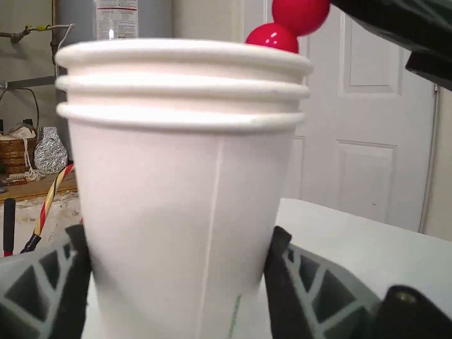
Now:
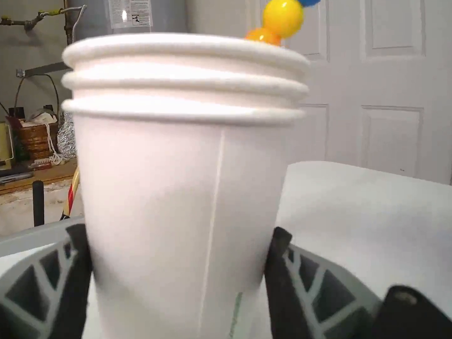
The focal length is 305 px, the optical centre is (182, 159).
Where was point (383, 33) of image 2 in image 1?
[361, 71]
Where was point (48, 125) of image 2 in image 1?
[26, 140]
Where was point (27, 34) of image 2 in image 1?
[13, 47]
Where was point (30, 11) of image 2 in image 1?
[17, 24]
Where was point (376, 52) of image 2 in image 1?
[353, 89]
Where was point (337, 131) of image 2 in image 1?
[312, 163]
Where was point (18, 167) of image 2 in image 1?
out of view
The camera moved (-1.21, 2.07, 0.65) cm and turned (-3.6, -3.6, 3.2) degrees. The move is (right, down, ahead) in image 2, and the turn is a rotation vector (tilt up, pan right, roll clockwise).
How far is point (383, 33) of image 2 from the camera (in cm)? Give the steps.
Same point in image 1: (361, 71)
Lens distortion: too large to triangulate
Estimated depth ≈ 99.7 cm
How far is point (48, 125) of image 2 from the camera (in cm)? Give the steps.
Same point in image 1: (26, 140)
Lens distortion: too large to triangulate
Estimated depth ≈ 131.3 cm
